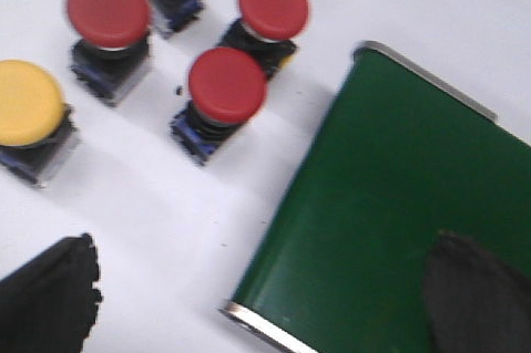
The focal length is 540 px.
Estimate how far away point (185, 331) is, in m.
0.289
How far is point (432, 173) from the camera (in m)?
0.274
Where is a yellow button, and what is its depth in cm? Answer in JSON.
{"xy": [13, 99], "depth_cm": 22.8}
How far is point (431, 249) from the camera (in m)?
0.117
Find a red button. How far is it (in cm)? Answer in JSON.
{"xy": [106, 8], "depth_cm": 25.2}
